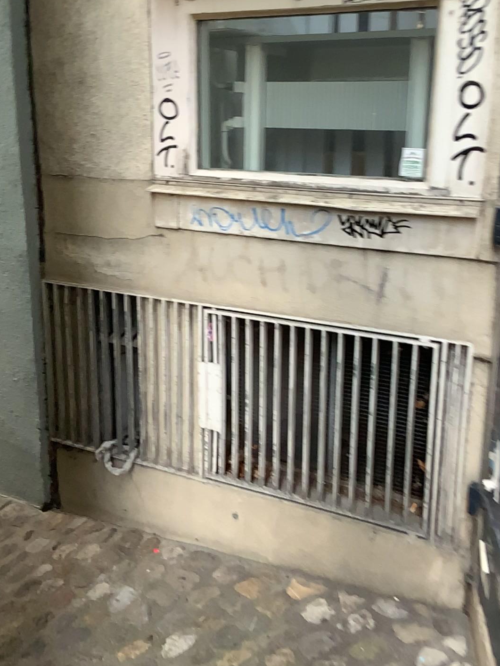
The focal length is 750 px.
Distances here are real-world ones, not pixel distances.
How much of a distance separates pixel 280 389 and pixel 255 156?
0.72m

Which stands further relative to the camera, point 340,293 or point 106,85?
point 106,85

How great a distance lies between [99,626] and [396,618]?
87 cm

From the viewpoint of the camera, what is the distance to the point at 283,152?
213 cm

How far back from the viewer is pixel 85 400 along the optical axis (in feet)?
9.06

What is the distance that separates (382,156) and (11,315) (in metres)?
1.54

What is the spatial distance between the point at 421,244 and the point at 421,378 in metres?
0.40

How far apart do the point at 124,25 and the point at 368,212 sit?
98cm

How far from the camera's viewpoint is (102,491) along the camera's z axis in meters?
2.81

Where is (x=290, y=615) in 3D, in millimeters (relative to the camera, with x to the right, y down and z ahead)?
(119, 823, 2231)

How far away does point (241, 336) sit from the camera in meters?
2.45

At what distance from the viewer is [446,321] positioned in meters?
1.99

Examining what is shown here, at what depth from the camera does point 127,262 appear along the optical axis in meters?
2.51

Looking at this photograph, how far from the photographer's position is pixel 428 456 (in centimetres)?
220

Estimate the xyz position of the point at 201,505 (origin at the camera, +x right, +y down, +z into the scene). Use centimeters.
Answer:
(-16, 58, 258)

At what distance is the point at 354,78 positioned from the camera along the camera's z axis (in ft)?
7.19

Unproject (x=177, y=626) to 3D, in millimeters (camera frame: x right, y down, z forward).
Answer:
(-210, 852, 2237)

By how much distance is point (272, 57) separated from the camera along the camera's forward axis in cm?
219

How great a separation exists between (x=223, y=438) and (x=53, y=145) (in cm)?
114

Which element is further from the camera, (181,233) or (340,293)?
(181,233)
